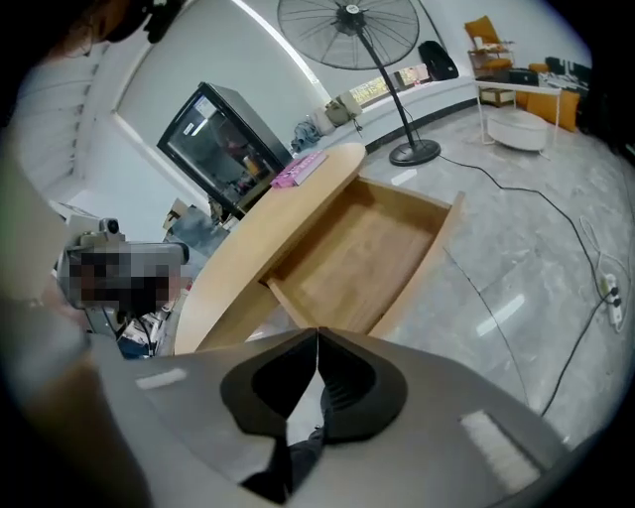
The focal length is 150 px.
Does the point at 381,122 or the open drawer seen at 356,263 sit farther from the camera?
The point at 381,122
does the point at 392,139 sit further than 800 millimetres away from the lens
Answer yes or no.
Yes
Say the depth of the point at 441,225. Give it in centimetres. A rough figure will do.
25 centimetres
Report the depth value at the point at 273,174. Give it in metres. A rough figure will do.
0.69 metres
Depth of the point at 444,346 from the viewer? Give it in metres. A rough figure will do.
0.33 metres
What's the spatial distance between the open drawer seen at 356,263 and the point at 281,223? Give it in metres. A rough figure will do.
0.19 metres
